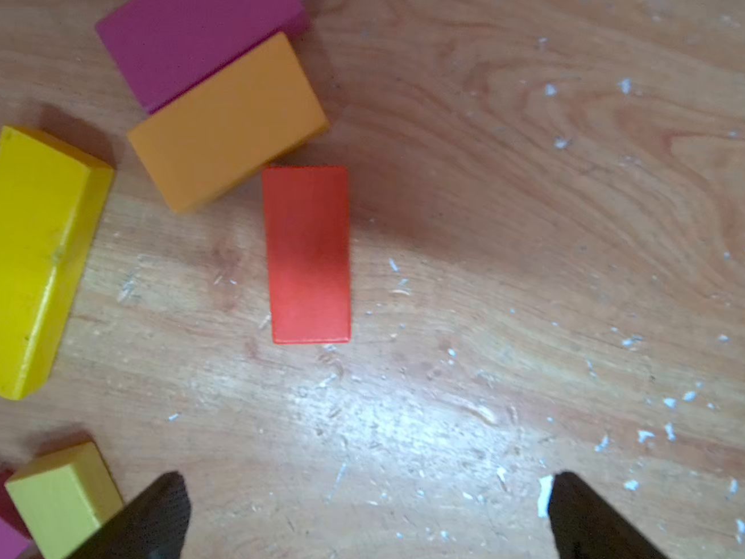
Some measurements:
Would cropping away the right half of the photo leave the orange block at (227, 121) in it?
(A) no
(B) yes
B

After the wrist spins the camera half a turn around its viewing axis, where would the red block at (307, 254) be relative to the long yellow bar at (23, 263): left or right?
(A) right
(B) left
B

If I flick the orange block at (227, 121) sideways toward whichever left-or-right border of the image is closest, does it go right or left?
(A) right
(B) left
B

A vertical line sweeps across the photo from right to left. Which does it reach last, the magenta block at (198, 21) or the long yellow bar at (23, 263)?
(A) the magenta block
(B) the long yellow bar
B

